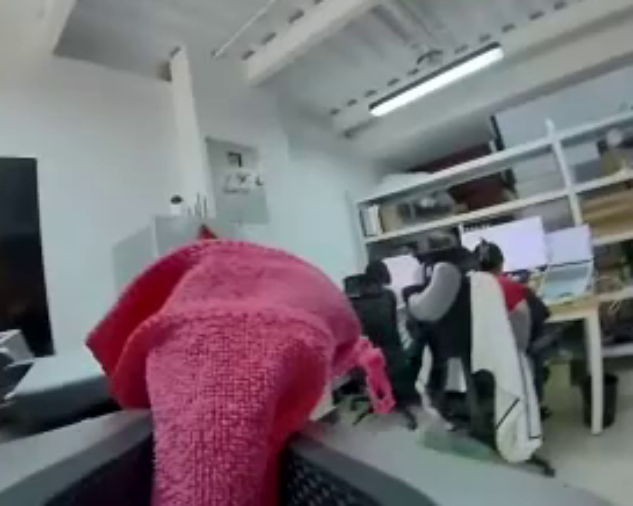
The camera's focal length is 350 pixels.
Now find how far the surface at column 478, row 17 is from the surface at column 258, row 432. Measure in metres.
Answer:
3.44 m
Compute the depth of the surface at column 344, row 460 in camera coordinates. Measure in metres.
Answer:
0.08 m
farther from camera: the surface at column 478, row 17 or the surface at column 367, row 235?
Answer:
the surface at column 367, row 235
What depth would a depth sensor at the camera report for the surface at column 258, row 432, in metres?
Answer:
0.08 m
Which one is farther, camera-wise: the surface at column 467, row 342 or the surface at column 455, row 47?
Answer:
the surface at column 455, row 47
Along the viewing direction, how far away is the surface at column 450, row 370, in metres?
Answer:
1.64 m
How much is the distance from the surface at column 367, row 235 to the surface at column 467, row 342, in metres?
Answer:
2.15 m
